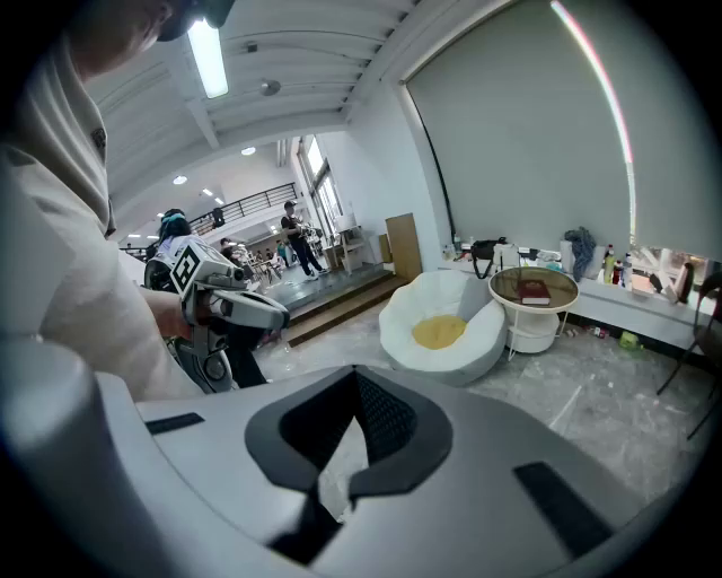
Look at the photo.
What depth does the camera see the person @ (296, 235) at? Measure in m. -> 3.18 m
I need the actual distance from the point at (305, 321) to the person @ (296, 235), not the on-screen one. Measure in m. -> 1.81 m
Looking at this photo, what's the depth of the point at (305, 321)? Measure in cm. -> 222 cm
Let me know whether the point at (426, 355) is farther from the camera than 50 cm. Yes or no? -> yes
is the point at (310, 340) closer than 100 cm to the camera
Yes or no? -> no
